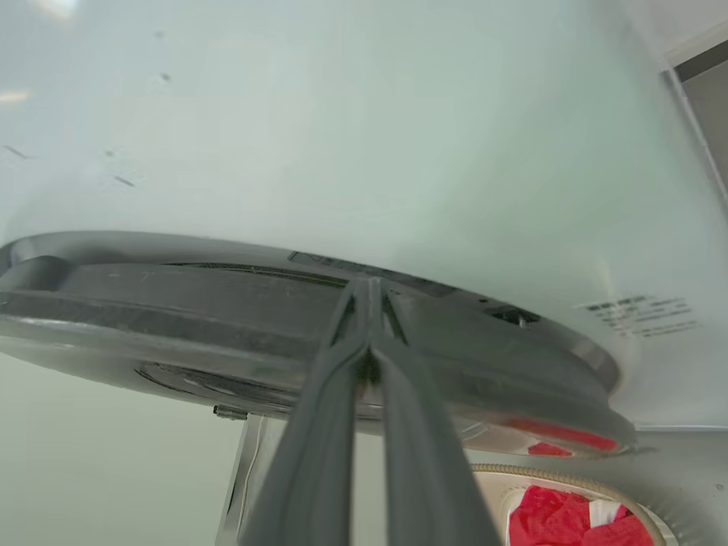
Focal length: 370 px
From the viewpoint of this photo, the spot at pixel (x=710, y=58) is 60.2 centimetres away.
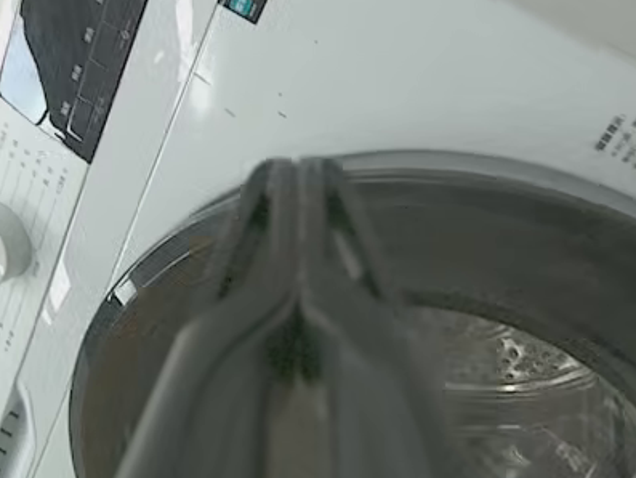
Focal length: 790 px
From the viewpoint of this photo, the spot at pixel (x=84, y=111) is 47.2 centimetres away.
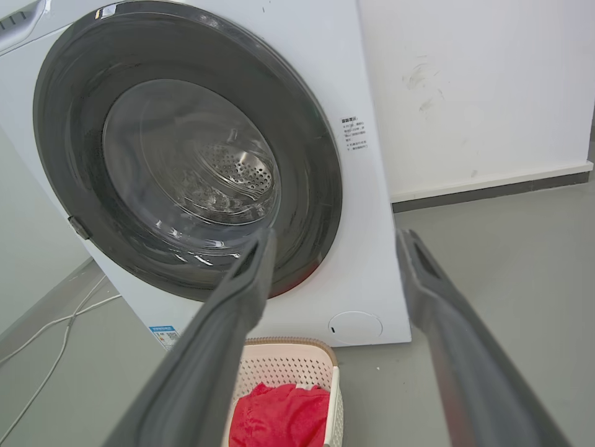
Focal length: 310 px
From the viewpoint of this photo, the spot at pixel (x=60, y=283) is 129.8 centimetres away.
